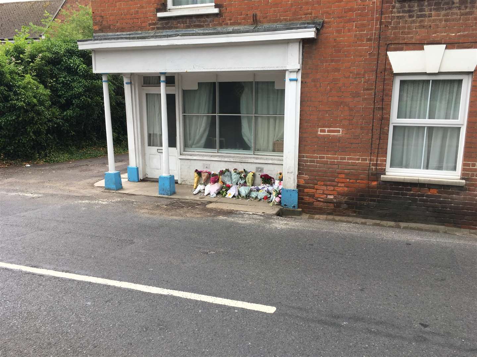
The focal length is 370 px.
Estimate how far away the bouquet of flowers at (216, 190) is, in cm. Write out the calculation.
Edges: (220, 183), (210, 196)
Physical size ~ 40.3 cm
Size in the image = sqrt((220 - 210)**2 + (196 - 183)**2) = 16 px
Distance from the camera = focal length * physical size / size in the image = 370 * 40.3 / 16 = 931.9 cm
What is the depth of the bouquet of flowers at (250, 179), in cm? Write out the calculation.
Edges: (252, 171), (248, 186)
Physical size ~ 37.7 cm
Size in the image = sqrt((252 - 248)**2 + (186 - 171)**2) = 16 px
Distance from the camera = focal length * physical size / size in the image = 370 * 37.7 / 16 = 871.8 cm
